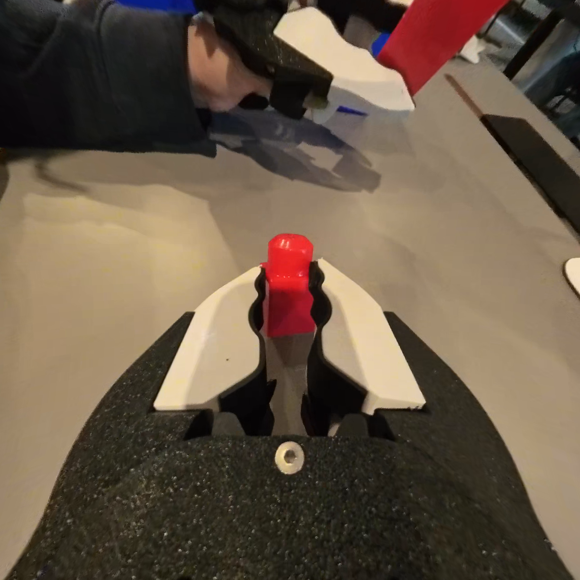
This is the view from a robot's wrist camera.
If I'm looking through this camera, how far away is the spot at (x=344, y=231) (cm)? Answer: Approximately 23 cm.
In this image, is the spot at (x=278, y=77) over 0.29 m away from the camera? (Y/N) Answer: N
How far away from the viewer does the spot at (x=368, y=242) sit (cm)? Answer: Around 23 cm.
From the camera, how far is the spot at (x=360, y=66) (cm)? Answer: 14 cm.
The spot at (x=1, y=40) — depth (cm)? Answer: It's about 16 cm away.
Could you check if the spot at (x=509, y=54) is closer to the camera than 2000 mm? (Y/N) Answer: N
